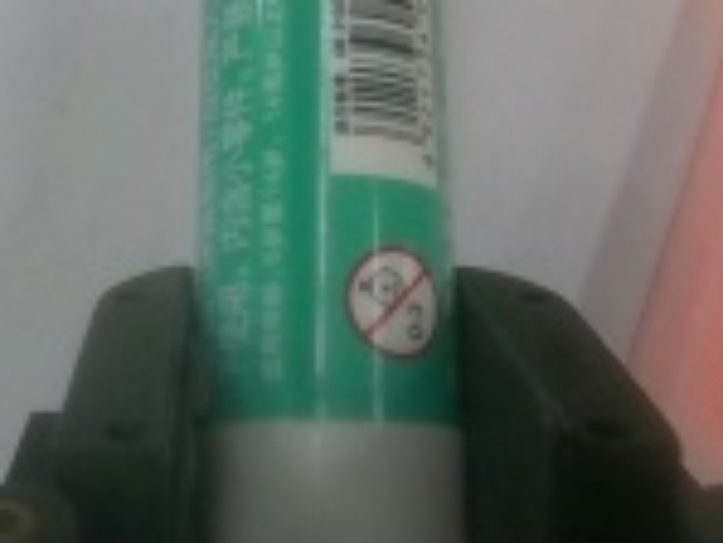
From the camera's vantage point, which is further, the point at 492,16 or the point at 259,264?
the point at 492,16

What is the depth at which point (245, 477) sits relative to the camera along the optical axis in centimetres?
8.8

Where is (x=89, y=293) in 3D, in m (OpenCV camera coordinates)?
(-0.038, 0.003, 0.142)

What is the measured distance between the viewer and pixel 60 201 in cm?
14.5

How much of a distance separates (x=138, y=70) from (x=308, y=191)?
2.76 inches

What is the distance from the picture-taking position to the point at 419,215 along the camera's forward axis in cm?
9.4

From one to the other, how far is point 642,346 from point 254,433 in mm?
66

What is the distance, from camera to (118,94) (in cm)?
15.0

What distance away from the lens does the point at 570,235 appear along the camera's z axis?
15.3 cm

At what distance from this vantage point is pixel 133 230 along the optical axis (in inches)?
5.73

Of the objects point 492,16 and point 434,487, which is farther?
point 492,16

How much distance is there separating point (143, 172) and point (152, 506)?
83 mm

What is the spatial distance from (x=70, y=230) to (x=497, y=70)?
66mm

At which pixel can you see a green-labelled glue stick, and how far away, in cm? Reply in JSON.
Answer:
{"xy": [322, 172], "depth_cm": 9.0}

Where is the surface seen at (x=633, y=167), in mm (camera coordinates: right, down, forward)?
(38, -15, 157)

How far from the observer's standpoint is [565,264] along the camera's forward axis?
15.2 cm

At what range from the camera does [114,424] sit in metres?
0.076
